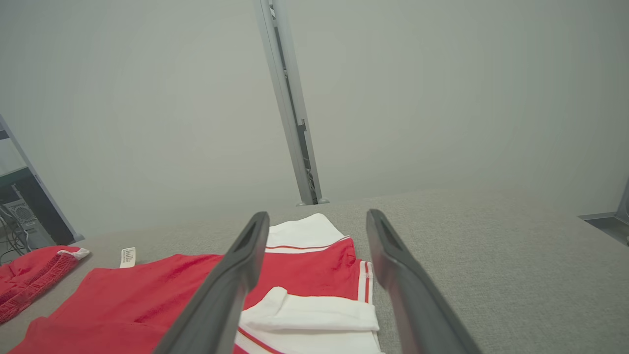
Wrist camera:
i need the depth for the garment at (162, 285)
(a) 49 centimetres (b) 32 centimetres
b
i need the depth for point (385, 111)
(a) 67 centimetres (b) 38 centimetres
a
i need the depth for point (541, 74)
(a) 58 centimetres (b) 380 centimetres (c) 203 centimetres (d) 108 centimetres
a
